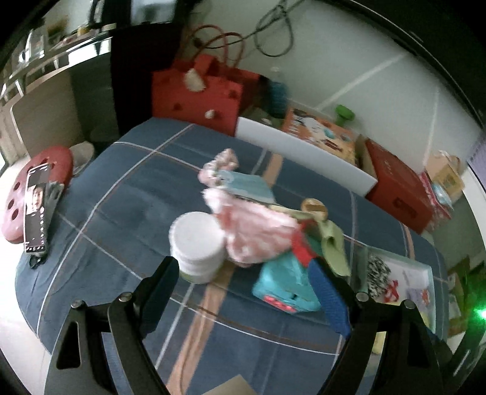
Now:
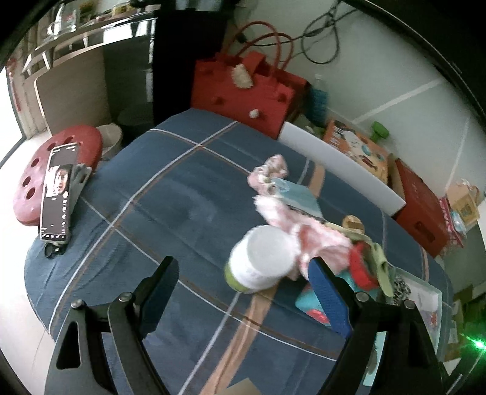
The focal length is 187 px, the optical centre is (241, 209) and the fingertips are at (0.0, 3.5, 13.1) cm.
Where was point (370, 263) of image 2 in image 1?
[319, 240]
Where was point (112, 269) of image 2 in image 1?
[82, 271]
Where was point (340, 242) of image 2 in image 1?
[283, 223]
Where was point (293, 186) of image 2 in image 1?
[243, 176]
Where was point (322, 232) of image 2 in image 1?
[268, 216]
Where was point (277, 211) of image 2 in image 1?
[220, 200]
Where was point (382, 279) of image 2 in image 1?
[330, 255]
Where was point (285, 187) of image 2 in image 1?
[230, 178]
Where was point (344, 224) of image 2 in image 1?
[302, 208]
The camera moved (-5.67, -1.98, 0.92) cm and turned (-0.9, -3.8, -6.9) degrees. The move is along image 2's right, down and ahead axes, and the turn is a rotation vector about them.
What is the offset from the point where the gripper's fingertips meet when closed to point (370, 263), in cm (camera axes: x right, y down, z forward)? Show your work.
In image 1: (319, 240)
Lens distortion: too large to triangulate
Depth by eye ≈ 15.9 cm
Right of the camera ≈ 13.7 cm
Down from the camera ≈ 5.7 cm
Offset = (right, down, depth) - fingertips = (13.7, 5.7, 15.9) - (0.0, 3.5, 13.1) = (13.7, 2.2, 2.8) cm
Between the fingers? no
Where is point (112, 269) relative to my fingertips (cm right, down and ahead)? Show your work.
In image 1: (82, 271)
Lens distortion: significant, but it mostly cancels in the depth
Without the rotation = (82, 271) rotated by (0.9, 3.8, 6.9) degrees = (97, 247)
Parallax in y = 247 - 269 = -22 px
Pixels from centre = 247 - 209 = 38 px
Depth = (focal length · move down - pixels from centre · move ahead) / parallax = (187 · (-1.98) - 38 · 0.92) / (-22) = (-370.26 - 34.96) / (-22) = -405.22 / (-22) = 18.4 cm
Right of the camera ≈ -16.2 cm
Down from the camera ≈ 7.5 cm
Offset = (right, down, depth) - fingertips = (-16.2, 7.5, 18.4) - (0.0, 3.5, 13.1) = (-16.2, 4.0, 5.3) cm
Between the fingers? no
